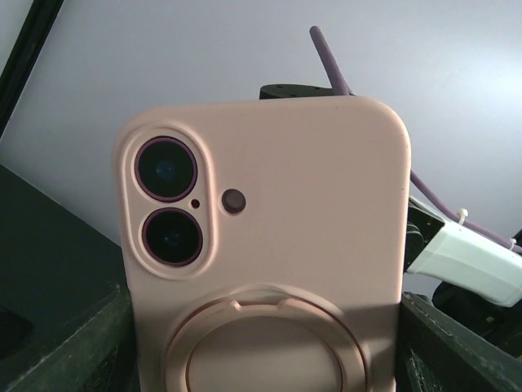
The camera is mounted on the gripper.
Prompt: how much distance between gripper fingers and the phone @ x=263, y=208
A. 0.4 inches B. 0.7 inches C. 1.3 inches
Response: C.

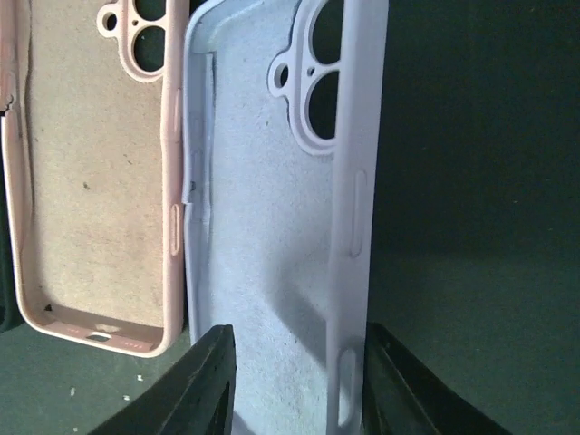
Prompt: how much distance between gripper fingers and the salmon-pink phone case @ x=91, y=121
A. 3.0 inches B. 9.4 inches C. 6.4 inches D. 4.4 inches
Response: D.

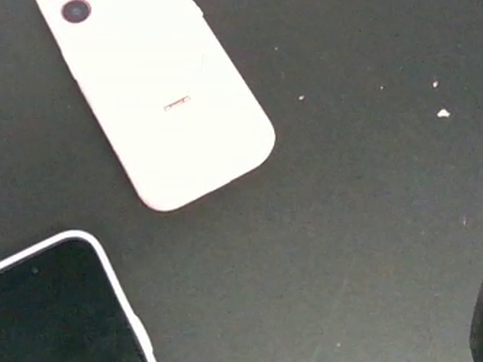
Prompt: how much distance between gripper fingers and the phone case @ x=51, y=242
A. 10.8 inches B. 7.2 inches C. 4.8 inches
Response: B.

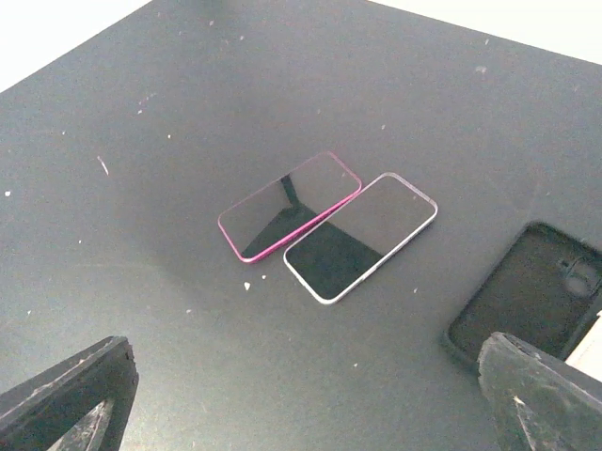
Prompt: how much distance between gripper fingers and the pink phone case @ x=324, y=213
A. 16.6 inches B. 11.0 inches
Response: B.

